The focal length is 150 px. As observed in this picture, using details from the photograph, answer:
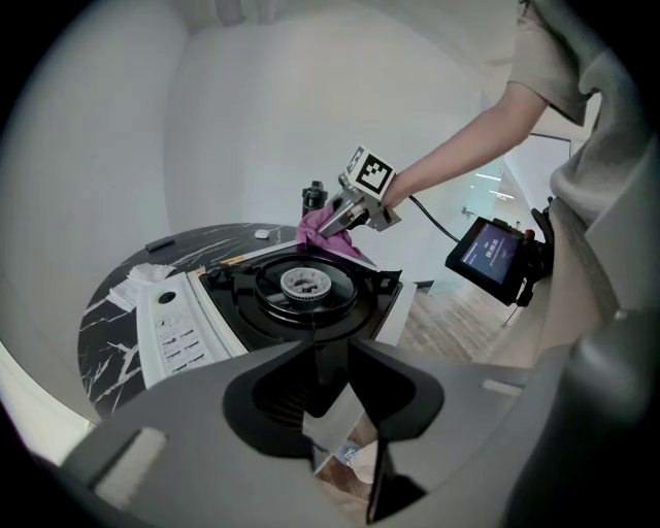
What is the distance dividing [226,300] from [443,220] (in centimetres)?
188.6

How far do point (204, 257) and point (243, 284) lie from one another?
0.313 metres

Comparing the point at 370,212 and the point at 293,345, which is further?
the point at 370,212

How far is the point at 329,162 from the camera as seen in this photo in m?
0.872

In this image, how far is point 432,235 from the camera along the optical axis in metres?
1.446

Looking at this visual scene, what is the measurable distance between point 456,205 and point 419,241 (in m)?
0.637

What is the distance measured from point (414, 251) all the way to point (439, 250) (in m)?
0.451

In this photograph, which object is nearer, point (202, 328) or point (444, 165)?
point (202, 328)

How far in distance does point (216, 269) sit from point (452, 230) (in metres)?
2.108

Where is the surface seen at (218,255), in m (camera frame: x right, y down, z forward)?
(-0.319, -0.023, 0.386)

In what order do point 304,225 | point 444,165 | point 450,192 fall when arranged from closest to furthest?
point 444,165
point 304,225
point 450,192

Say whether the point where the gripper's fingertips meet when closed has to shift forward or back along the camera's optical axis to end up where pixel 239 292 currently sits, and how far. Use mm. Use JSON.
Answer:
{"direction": "forward", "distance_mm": 53}

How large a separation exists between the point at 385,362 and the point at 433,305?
1.913 m

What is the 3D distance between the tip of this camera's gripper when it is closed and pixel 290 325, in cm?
5.2

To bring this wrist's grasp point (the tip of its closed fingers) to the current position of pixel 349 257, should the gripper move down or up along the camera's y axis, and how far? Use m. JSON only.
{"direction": "up", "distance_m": 0.065}

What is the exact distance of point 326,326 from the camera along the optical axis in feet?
0.463

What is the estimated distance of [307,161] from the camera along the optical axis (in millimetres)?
836

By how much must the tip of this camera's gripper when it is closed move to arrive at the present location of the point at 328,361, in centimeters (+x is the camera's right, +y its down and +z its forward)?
(-1.0, 2.6, 0.4)

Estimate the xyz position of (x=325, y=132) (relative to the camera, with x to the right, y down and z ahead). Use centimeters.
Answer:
(-3.1, -78.4, 77.0)

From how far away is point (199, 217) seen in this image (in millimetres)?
787

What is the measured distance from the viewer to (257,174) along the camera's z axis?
789 mm

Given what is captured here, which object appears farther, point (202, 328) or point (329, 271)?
point (329, 271)

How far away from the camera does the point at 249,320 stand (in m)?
0.132

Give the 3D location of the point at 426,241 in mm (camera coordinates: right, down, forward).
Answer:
(995, -222, 1459)

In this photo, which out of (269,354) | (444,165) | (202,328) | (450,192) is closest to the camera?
(269,354)

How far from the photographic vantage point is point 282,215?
95.3 centimetres

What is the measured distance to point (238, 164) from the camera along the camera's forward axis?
0.727 meters
